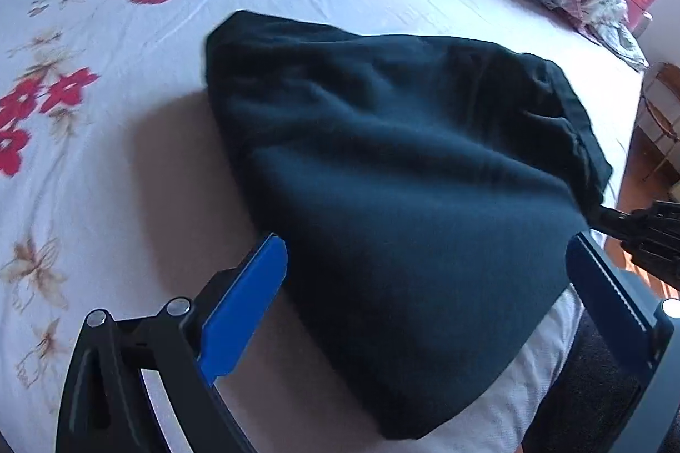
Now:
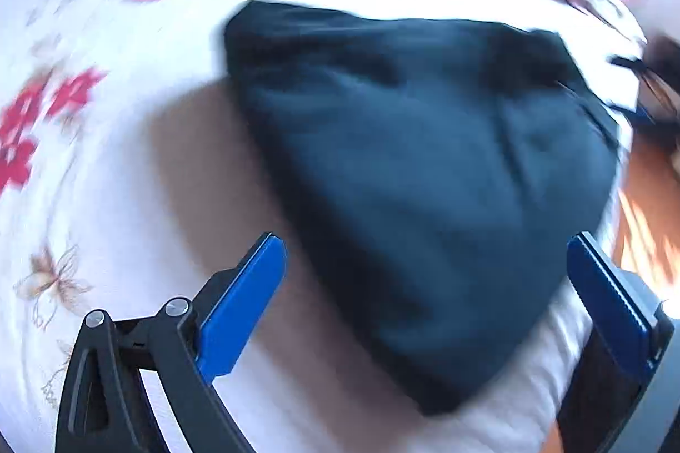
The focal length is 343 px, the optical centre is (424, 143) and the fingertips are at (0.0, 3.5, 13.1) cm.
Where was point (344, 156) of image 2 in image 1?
[318, 170]
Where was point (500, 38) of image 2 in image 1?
[493, 58]
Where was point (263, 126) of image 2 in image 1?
[239, 137]
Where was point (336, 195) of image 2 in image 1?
[310, 209]
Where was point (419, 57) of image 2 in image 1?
[404, 74]
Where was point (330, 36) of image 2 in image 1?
[314, 49]
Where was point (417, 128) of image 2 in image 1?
[396, 146]
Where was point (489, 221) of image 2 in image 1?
[469, 246]
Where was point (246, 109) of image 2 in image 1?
[223, 120]
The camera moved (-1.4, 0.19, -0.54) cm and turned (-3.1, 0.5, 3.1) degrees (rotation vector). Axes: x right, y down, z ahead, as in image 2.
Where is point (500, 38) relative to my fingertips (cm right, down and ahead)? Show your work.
Same point in image 1: (493, 58)
Lens distortion: too large to triangulate
Depth ≈ 27.9 cm
Right of the camera ≈ 6.6 cm
Down from the camera ≈ -9.1 cm
Offset = (right, down, depth) − fingertips = (6.6, -9.1, 27.9) − (0.0, 3.5, 13.1) = (6.6, -12.6, 14.8) cm
Between the fingers? no
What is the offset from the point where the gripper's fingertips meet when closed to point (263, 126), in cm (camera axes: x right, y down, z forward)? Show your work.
Same point in image 1: (239, 137)
Lens distortion: too large to triangulate
Depth ≈ 14.9 cm
Right of the camera ≈ -7.6 cm
Down from the camera ≈ -0.8 cm
Offset = (right, down, depth) − fingertips = (-7.6, -0.8, 14.9) − (0.0, 3.5, 13.1) = (-7.6, -4.3, 1.8) cm
Between the fingers? no
